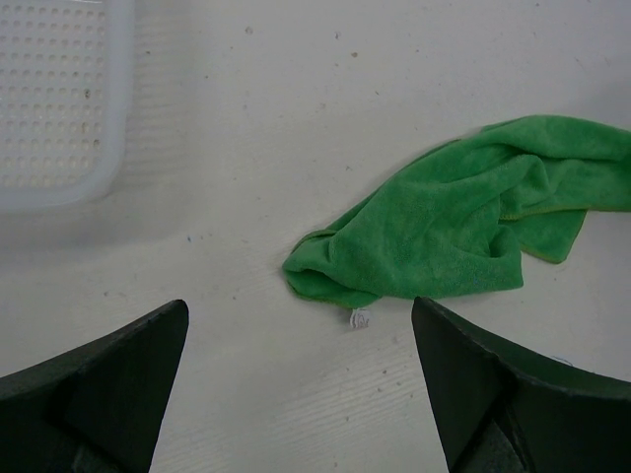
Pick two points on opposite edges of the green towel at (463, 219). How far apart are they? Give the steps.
Actual size ≈ 14.0 cm
Endpoints: (434, 149), (494, 290)
Size in the image = √((494 - 434)² + (290 - 149)²) = 153 px
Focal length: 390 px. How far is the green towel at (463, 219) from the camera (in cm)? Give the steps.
Depth = focal length · actual size / size in the image = 390 · 14.0 / 153 = 35.7 cm
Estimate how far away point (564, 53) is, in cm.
44.6
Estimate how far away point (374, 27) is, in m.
0.41
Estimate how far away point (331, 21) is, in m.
0.40
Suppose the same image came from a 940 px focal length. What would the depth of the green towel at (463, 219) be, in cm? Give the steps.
Depth = focal length · actual size / size in the image = 940 · 14.0 / 153 = 86.0 cm
